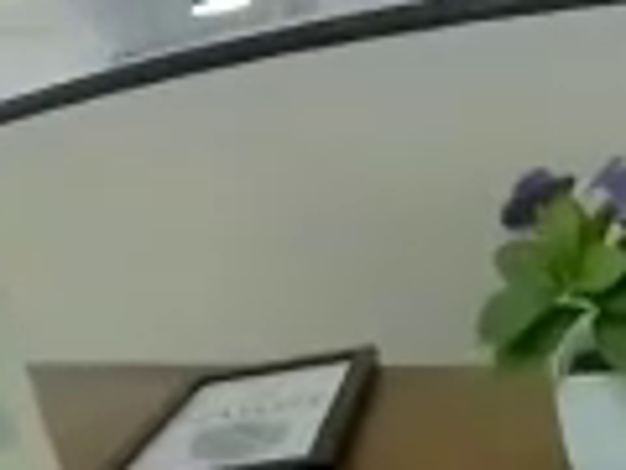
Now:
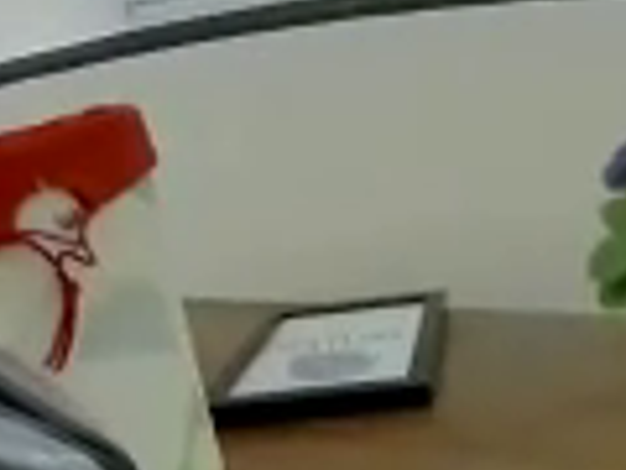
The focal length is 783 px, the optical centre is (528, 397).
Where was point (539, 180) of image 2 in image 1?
[485, 217]
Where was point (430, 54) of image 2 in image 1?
[360, 89]
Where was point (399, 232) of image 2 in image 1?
[329, 282]
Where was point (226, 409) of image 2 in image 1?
out of view
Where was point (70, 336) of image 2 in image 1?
out of view
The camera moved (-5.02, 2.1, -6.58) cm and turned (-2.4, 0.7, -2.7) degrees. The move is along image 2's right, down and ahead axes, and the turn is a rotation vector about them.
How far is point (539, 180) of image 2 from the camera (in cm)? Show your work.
Same point in image 1: (485, 217)
Lens distortion: small
Without the rotation = (485, 217) rotated by (2.4, -0.7, 2.7) degrees = (484, 180)
Parallax in x = 484 − 539 = -55 px
Pixels from centre = 484 − 528 = -44 px
Depth = (focal length × move right − pixels from centre × move ahead) / parallax = (783 × (-5.02) − (-44) × (-6.58)) / (-55) = (-3930.66 − 289.52) / (-55) = -4220.18 / (-55) = 76.7 cm
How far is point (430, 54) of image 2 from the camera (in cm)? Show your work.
Same point in image 1: (360, 89)
Lens distortion: too large to triangulate
Depth by eye ≈ 73.3 cm
